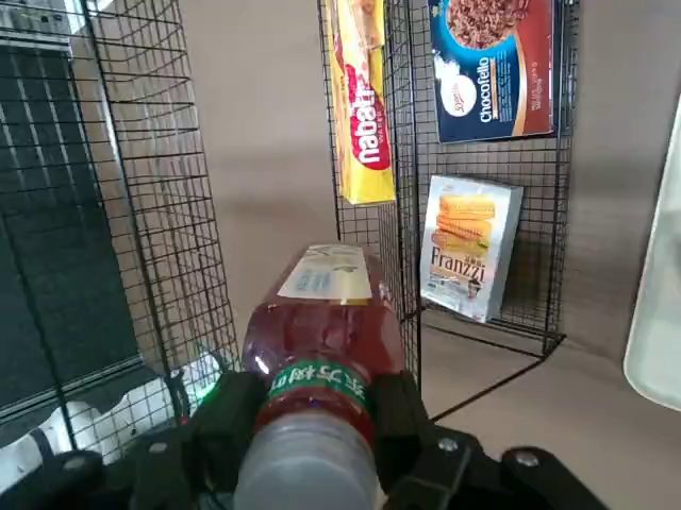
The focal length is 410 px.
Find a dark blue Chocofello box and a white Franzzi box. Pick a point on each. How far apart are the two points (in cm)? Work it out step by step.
Dark blue Chocofello box: pixel (495, 69), depth ~ 38.9 cm
White Franzzi box: pixel (470, 245), depth ~ 46.5 cm
Gap across the image ~ 16.6 cm
Depth gap = 46.5 - 38.9 = 7.6 cm
Straight-line distance = sqrt(gap across the image**2 + depth gap**2) = sqrt(16.6**2 + 7.6**2) = 18.3 cm
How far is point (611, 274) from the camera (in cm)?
41.8
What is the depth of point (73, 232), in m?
1.473
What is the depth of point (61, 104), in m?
1.396
